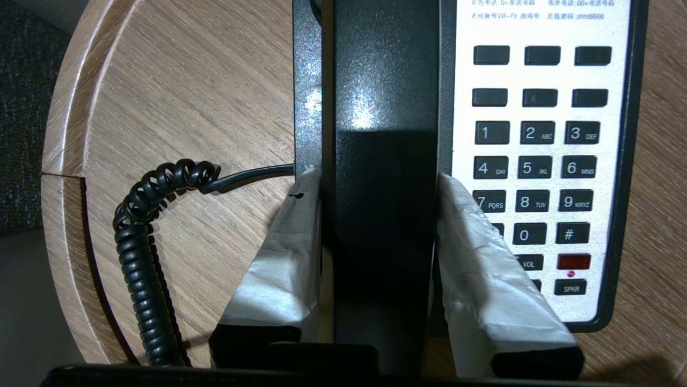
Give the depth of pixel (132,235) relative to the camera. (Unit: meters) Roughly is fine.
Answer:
Roughly 0.18 meters.
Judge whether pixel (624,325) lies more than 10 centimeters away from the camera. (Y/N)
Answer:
Y.
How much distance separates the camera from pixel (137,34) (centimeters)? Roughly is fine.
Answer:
Roughly 19 centimeters.
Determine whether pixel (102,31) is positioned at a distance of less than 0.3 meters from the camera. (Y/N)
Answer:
Y.
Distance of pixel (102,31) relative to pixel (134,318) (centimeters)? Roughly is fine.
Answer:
Roughly 16 centimeters.
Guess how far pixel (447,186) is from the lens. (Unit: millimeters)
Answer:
Roughly 97 millimeters.
